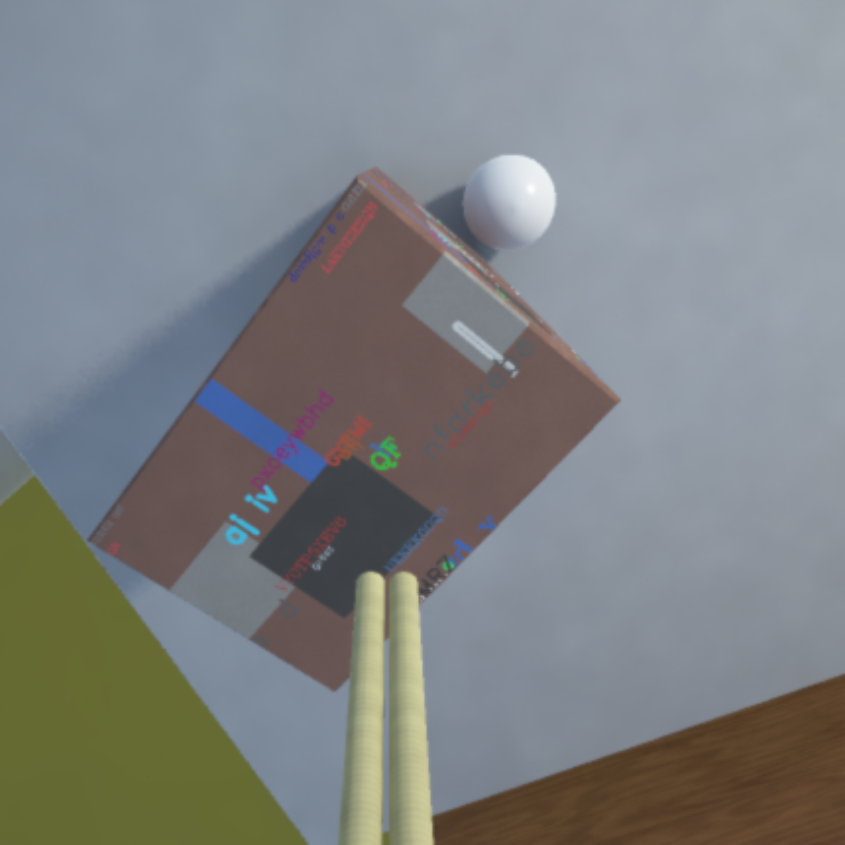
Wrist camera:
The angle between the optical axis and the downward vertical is 21°.
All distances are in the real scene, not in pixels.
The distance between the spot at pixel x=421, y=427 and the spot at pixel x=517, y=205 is 17.3 cm.
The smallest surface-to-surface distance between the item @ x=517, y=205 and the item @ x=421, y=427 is 0.5 cm.
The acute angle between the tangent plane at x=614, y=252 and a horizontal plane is 0°.
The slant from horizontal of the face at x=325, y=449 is 0°.
